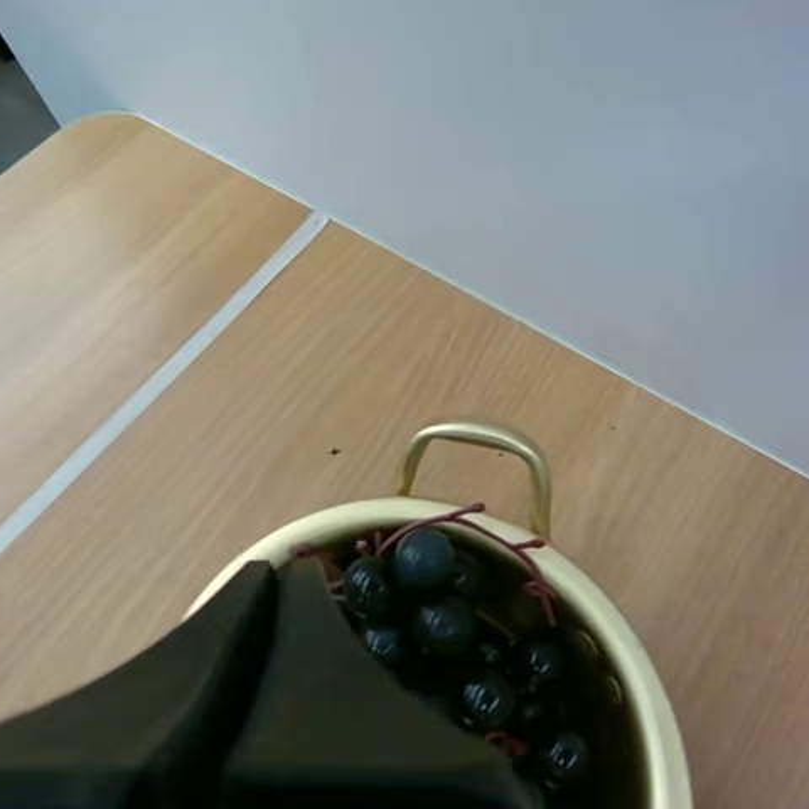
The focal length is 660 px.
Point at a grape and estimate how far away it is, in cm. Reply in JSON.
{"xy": [423, 563], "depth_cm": 21.3}
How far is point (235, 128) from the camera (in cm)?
38.9
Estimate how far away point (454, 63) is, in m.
0.244
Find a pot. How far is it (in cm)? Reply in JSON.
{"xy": [648, 766], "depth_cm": 18.4}
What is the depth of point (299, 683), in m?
0.071
